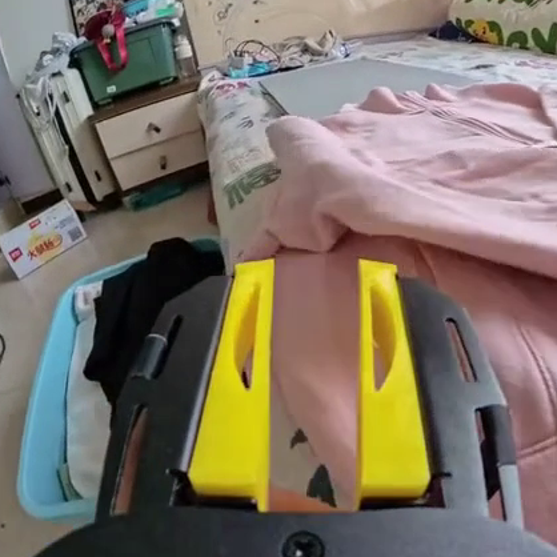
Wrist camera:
Can you tell how far the surface at x=71, y=419 is from the camera, in centimeters? A rough figure will do. about 83 centimeters
The surface at x=171, y=165 is how far from the camera, in centimeters? A rough figure will do. about 247 centimeters
Is the camera more than 150 centimeters away from the surface at x=24, y=480? no
Depth estimate for the surface at x=487, y=15, please. [centimeters] A rough figure will do. about 188 centimeters
Say the depth of the surface at x=69, y=7. [centimeters] A rough figure will do. about 225 centimeters
From the camera's point of view, which is nearer: the surface at x=72, y=333 or the surface at x=35, y=305? the surface at x=72, y=333
distance the surface at x=24, y=480 and the surface at x=35, y=305
[centimeters] A rough figure will do. about 162 centimeters
